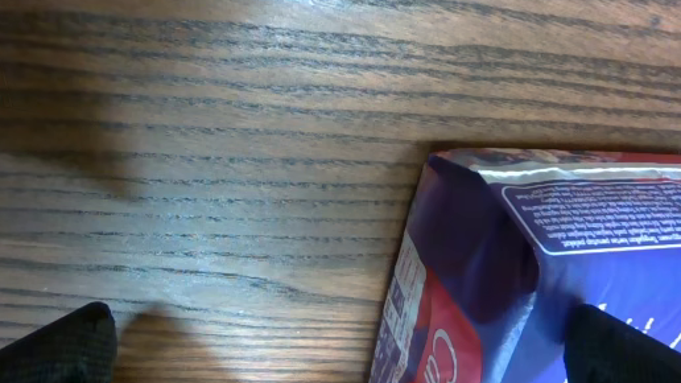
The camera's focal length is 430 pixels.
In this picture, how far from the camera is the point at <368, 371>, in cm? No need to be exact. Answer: I'd estimate 17 cm.
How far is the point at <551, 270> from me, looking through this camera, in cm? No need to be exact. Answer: Roughly 9 cm.
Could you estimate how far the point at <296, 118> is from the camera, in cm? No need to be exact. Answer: Close to 12 cm.
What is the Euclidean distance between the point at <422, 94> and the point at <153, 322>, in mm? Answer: It's about 108 mm.
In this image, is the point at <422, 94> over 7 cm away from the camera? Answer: Yes.
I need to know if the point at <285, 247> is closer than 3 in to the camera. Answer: No.
